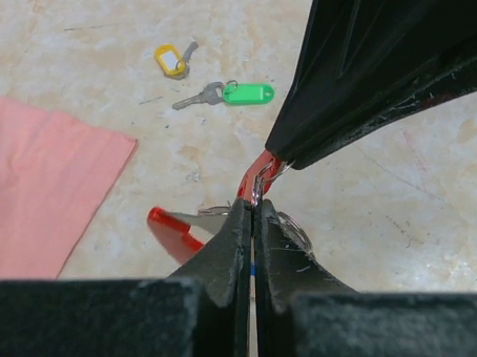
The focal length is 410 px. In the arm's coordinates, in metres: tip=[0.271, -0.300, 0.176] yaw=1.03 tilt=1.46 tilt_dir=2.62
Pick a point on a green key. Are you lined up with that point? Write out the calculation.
Green key: at (236, 93)
Going straight down, the gripper lands at: (299, 313)
Offset right in the image ~ -0.045 m
Offset up in the image ~ 0.196 m
Image right, in the arm's axes = (cos(yaw), sin(yaw)) = (cos(1.03), sin(1.03)) = (0.515, 0.857)
Image up, in the arm's axes = (-sin(yaw), cos(yaw)) = (-0.857, 0.515)
Move = offset right * image right + offset up * image up = -0.045 * (0.515, 0.857) + 0.196 * (-0.857, 0.515) = (-0.191, 0.062) m
Goal = tip + move = (0.271, -0.300) + (-0.191, 0.062) = (0.080, -0.238) m
Length of the move = sqrt((-0.191)**2 + 0.062**2) = 0.201 m
Lined up (within 0.02 m)? 0.201 >= 0.02, so no
